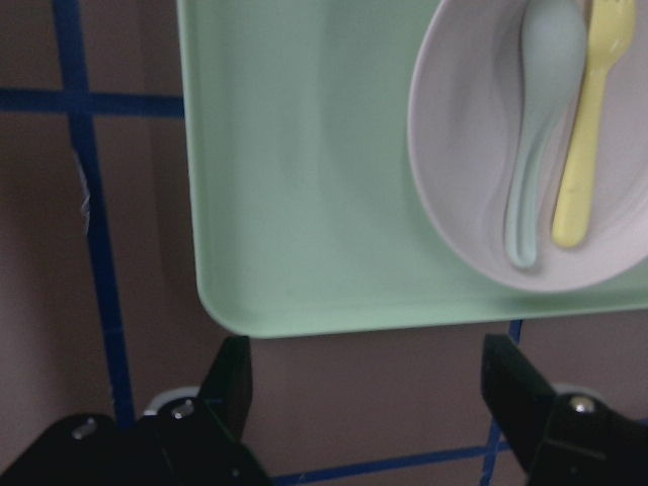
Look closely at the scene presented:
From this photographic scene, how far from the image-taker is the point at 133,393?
0.827ft

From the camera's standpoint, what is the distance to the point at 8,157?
0.651 ft

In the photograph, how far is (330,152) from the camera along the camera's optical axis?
222mm

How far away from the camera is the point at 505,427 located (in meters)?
0.132

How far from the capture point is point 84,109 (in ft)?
0.659

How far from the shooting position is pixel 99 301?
0.230 metres

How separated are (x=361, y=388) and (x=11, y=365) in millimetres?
180

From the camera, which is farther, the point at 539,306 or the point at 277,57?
the point at 539,306

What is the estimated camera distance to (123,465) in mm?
97

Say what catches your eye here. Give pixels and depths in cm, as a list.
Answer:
- fork (587, 123): 24.4 cm
- plate (455, 152): 22.7 cm

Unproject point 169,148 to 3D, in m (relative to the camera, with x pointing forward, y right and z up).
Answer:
(0.214, -0.074, 0.042)

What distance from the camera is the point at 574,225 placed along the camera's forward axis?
10.27 inches

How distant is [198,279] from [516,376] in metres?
0.150

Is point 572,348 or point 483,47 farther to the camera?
point 572,348

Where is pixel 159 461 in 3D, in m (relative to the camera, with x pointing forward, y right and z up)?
(0.088, -0.032, -0.041)

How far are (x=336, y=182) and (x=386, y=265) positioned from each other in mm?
51

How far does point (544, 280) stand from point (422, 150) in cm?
11.2

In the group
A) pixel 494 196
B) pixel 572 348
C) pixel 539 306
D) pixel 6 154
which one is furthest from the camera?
pixel 572 348
